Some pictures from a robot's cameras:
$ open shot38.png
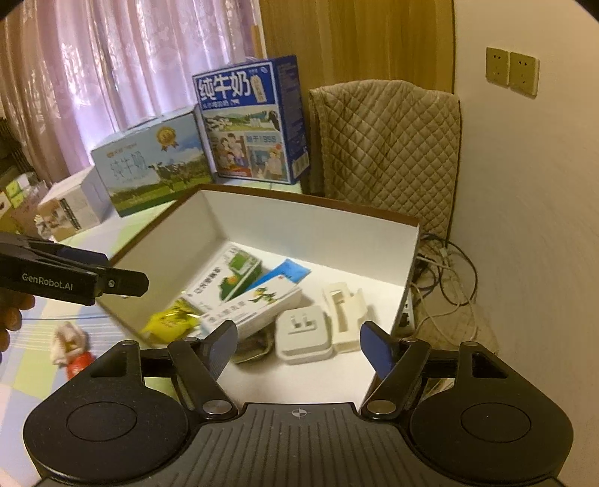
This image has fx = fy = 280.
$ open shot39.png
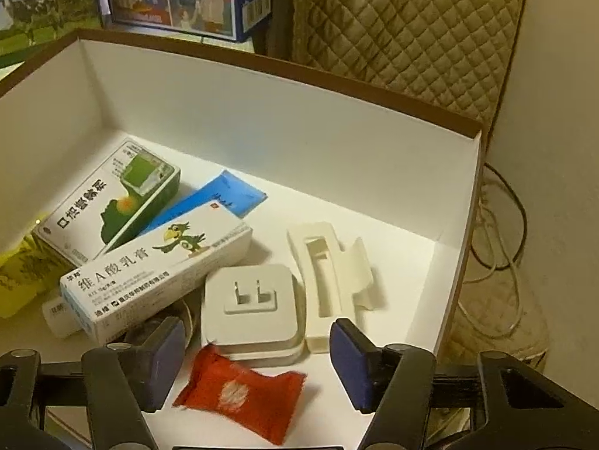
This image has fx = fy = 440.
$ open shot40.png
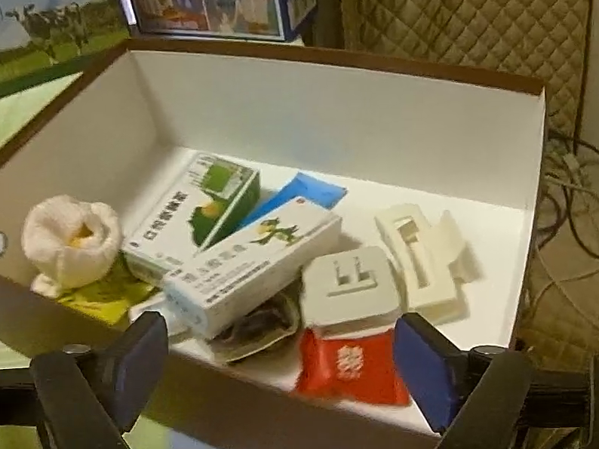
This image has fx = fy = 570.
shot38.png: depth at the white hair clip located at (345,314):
12.3 inches
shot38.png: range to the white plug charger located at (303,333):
12.0 inches
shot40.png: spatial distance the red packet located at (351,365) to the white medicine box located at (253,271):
3.1 inches
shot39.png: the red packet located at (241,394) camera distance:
9.2 inches
